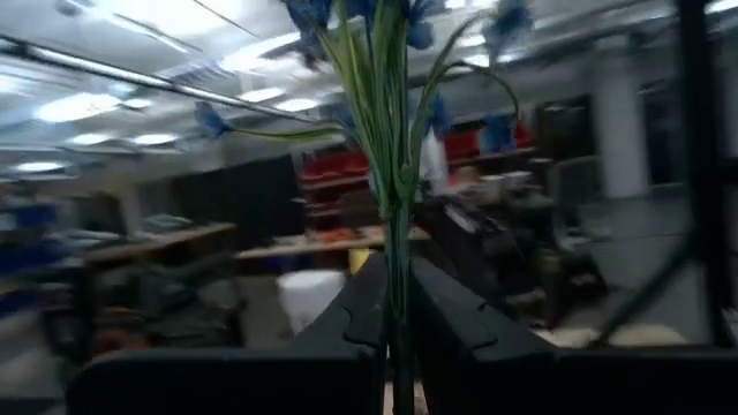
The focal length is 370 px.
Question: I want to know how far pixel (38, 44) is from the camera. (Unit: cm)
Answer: about 337.7 cm

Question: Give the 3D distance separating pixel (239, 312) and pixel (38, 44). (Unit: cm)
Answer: about 319.3 cm

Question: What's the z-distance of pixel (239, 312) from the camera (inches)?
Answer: about 99.7 in

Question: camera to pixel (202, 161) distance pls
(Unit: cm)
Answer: about 455.6 cm

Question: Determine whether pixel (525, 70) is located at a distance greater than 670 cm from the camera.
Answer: nope

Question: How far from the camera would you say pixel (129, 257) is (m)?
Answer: about 3.139 m

